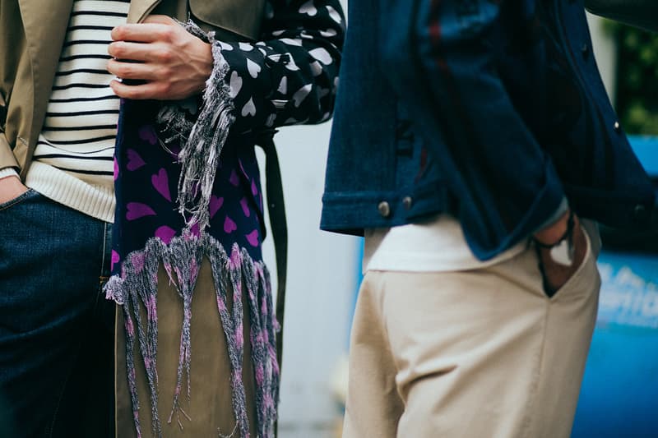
**Question:** From the camera's point of view, which is nearer: the white t-shirt or point (256, 108)?
**Answer:** Should be the white t-shirt.

**Question:** From the camera's point of view, which is nearer: point (41, 299) or point (459, 76)?
**Answer:** Should be point (459, 76).

**Question:** 2.5 meters — is the khaki trousers closer than that to the camera?
**Answer:** Yes

